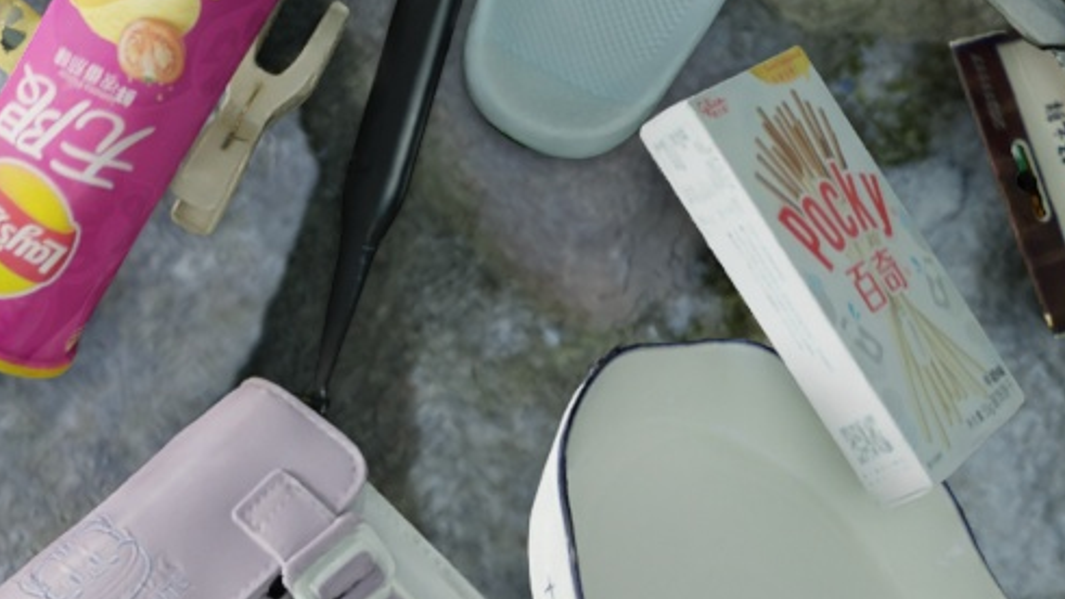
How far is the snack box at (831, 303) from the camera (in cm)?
71.8
